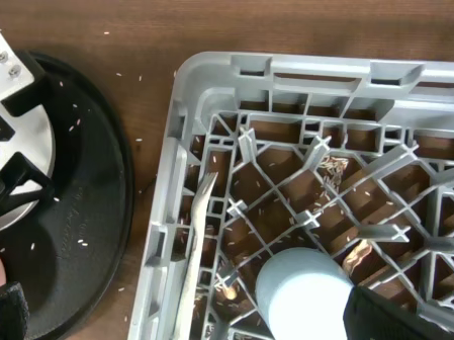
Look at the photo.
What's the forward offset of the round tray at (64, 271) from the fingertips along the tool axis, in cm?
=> 21.1
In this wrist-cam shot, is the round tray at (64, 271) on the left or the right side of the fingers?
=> left
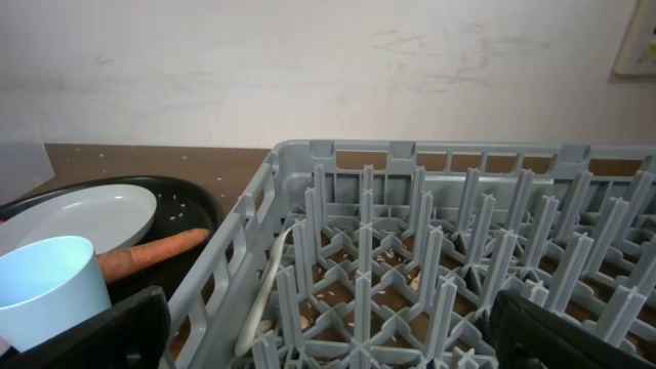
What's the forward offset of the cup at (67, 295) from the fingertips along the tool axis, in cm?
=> 10.4
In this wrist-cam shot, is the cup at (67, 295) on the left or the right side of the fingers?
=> left
